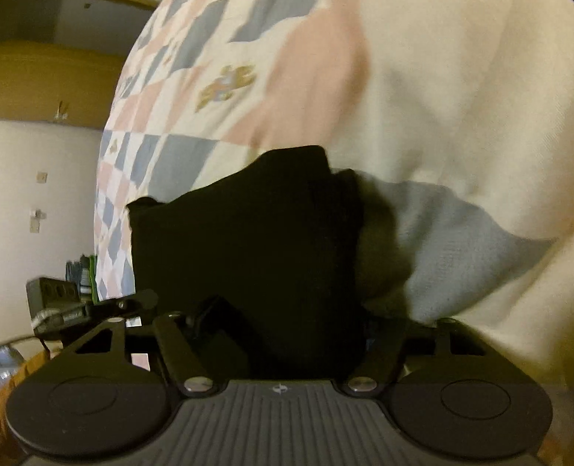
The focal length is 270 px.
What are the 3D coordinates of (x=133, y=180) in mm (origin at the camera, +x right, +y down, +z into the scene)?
(-337, -119, 538)

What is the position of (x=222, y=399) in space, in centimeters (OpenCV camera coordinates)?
(-1.4, 3.6, 5.1)

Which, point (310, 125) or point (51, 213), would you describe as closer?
point (310, 125)

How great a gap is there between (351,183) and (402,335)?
7.1cm

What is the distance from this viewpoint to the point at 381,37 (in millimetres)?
112

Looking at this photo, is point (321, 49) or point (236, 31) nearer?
point (321, 49)

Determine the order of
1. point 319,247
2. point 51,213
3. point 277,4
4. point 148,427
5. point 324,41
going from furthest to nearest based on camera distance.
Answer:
point 51,213
point 277,4
point 324,41
point 319,247
point 148,427

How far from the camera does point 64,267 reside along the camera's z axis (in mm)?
1531

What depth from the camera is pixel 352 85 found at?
0.132 m

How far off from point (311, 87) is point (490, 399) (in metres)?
0.182

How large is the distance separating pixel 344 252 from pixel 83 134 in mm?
2550

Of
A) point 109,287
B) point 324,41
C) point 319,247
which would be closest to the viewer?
point 319,247

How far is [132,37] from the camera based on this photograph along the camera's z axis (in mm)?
2404

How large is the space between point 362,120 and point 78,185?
7.625 feet

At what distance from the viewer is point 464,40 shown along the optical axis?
0.250 ft

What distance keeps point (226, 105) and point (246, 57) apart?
58 mm

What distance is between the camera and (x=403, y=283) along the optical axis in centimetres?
10.8

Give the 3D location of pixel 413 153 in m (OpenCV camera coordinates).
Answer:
(0.052, -0.033, 0.103)

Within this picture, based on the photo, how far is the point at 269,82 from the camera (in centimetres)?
20.6

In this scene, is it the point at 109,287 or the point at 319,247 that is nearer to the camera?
the point at 319,247

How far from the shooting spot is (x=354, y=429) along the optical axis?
0.042 m

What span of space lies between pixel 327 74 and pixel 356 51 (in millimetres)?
25

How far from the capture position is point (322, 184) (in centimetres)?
11.4
